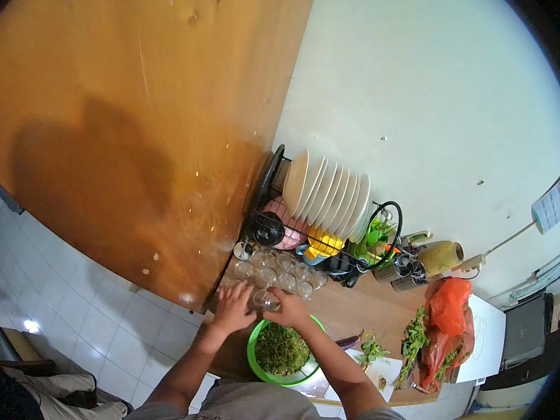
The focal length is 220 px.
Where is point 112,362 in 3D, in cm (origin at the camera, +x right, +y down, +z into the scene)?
(-111.2, 104.1, 83.2)

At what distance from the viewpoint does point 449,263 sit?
69.7cm

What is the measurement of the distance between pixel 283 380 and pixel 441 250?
2.668ft

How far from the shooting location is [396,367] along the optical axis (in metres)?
0.67

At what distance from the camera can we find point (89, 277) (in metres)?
1.17

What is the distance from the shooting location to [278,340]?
625mm

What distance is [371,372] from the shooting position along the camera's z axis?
25.46 inches

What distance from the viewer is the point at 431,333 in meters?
0.72

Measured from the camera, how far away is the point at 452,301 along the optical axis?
30.34 inches

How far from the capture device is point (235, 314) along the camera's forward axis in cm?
50.3

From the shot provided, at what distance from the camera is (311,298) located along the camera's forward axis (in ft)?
2.45

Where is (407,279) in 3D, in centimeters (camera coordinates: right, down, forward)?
(56.7, 29.1, 78.2)

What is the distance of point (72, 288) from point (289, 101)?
75.64 inches

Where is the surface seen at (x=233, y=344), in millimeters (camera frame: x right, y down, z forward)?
(-202, 628, 847)
